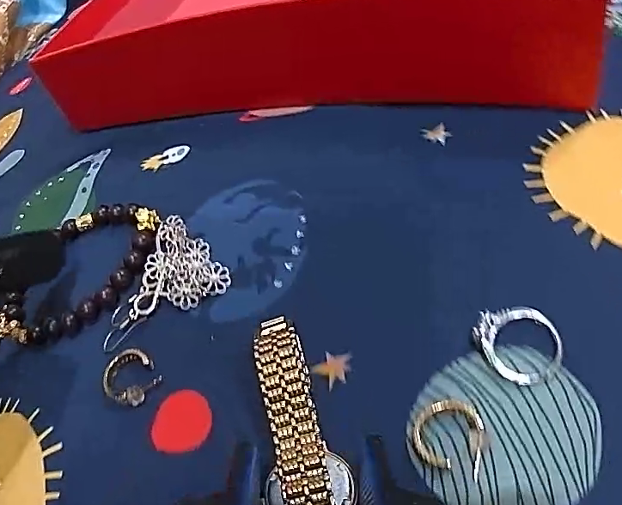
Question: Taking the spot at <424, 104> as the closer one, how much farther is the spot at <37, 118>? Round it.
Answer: 9 cm

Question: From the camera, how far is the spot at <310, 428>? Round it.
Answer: 13 cm

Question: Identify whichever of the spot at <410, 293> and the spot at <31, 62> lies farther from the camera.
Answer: the spot at <31, 62>

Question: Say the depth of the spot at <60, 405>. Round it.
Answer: 15 cm

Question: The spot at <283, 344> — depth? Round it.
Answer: 14 cm

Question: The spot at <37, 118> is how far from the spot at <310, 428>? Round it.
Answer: 26 cm

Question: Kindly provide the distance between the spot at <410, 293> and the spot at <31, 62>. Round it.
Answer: 20 cm

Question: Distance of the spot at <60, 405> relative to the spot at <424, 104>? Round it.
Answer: 17 cm

